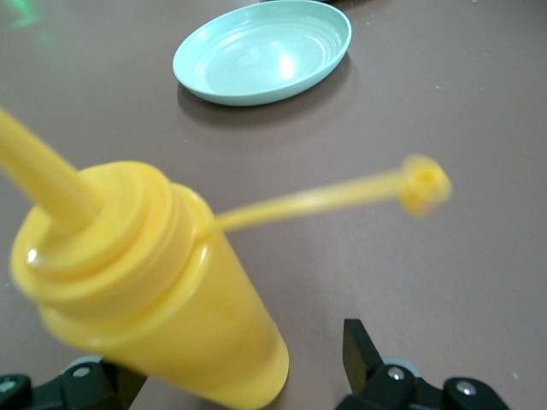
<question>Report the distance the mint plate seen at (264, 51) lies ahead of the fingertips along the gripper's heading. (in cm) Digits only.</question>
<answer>24.7</answer>
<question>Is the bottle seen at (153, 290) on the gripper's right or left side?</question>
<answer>left</answer>
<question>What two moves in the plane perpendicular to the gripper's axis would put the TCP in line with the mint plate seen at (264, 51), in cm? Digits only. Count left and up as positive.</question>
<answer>(0.0, 21.3)</answer>
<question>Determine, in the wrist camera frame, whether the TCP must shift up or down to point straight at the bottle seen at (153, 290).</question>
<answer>up</answer>
